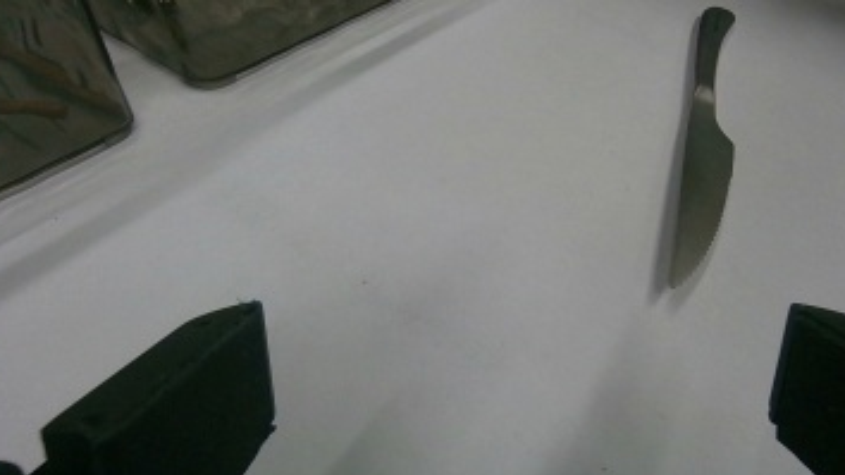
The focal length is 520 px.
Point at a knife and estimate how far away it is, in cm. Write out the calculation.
Location: (707, 158)
Endpoints: (687, 146), (734, 152)
Size in pixels = sqrt((734 - 687)^2 + (152 - 146)^2) = 47 px
True size ≈ 1.9 cm
Distance = focal length * true size / size in pixels = 520 * 1.9 / 47 = 21.0 cm
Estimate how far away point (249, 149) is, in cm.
17.6
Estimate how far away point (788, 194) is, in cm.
20.9
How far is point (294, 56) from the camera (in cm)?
21.1
